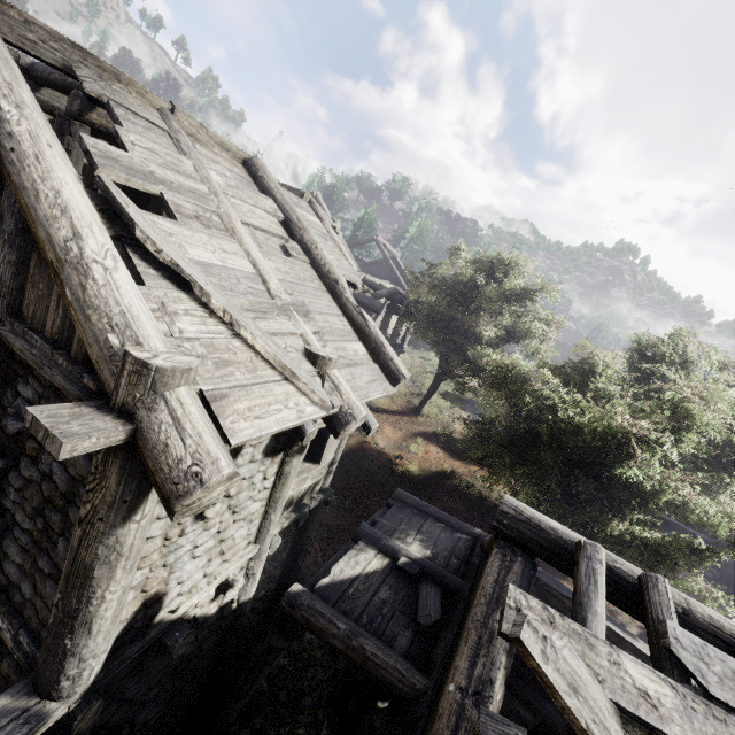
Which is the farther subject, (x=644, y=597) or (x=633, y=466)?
(x=633, y=466)

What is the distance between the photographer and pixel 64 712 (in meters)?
3.43

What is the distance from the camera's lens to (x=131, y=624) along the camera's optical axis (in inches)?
155

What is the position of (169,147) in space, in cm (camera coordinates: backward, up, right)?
(-592, 354, -319)

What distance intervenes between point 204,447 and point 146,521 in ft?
3.87

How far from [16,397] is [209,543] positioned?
270 centimetres

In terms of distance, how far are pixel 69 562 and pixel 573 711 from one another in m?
4.06

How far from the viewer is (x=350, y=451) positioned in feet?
50.7

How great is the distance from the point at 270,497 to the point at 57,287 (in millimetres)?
3784

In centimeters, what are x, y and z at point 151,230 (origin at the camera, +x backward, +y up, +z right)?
(-399, 149, -235)

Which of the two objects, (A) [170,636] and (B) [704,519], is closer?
(A) [170,636]

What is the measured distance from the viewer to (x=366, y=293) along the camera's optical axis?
837 inches

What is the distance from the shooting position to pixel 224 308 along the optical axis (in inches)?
165

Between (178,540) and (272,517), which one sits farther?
(272,517)

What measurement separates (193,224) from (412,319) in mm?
15336

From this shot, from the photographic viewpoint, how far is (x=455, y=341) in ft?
56.0

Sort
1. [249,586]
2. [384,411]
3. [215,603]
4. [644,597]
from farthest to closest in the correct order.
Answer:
[384,411] > [249,586] > [215,603] > [644,597]

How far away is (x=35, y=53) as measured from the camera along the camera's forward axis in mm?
4863

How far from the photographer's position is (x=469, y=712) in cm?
298

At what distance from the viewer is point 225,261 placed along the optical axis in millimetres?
5164

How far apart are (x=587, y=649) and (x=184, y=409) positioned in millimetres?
3605

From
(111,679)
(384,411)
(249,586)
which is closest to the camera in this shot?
(111,679)

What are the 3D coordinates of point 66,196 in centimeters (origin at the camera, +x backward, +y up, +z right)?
(-351, 163, -288)
